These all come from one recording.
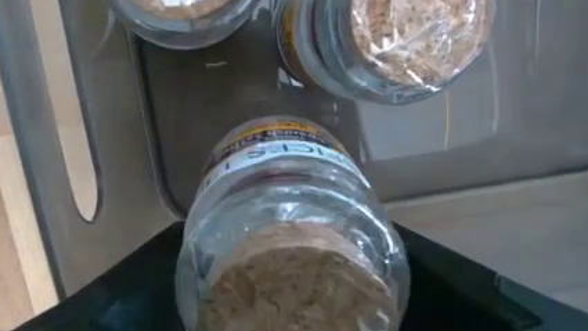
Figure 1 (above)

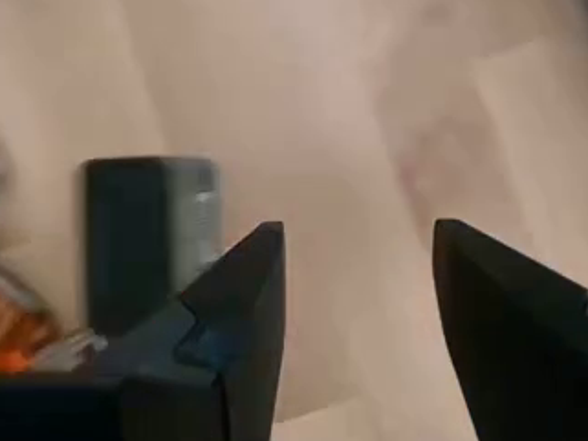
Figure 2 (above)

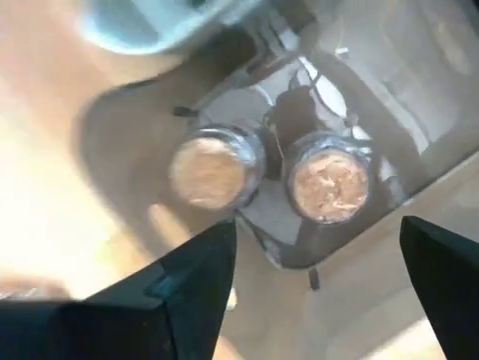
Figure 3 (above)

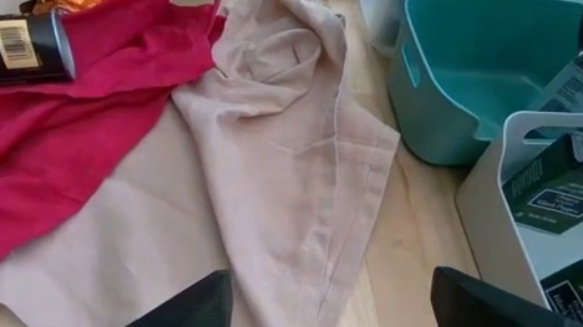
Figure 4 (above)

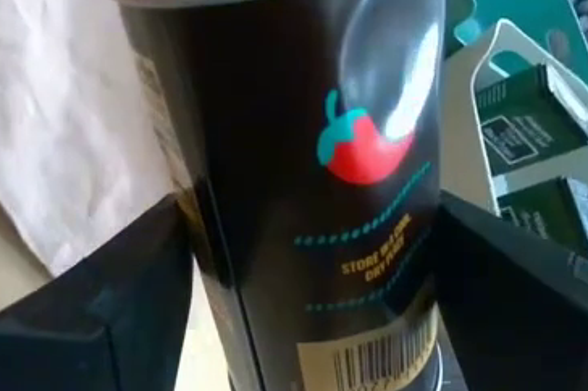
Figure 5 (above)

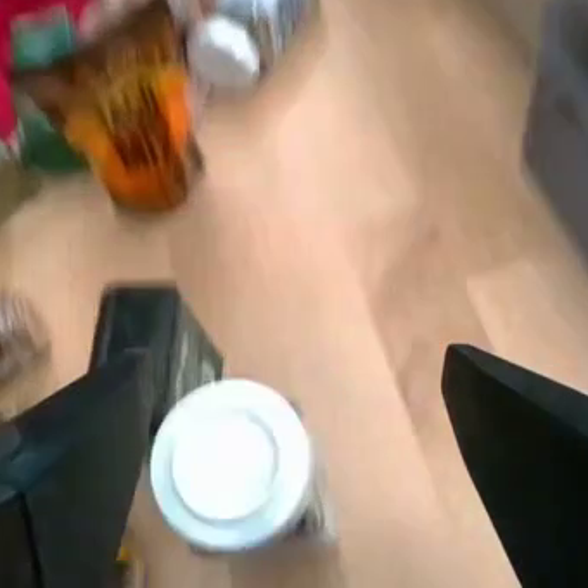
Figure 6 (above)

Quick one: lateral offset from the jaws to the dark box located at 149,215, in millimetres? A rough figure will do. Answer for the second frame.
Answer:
left by 58 millimetres
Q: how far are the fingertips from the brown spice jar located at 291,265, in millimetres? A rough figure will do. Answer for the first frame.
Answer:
roughly 44 millimetres
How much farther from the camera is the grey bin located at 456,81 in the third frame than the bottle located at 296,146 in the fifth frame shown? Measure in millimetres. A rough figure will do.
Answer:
116 millimetres
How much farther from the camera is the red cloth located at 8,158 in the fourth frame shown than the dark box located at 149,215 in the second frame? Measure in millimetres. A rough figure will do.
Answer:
85 millimetres
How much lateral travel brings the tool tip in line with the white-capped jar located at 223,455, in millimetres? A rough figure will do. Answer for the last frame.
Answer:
left by 17 millimetres
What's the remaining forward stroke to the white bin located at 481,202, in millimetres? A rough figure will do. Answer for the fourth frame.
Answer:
roughly 186 millimetres
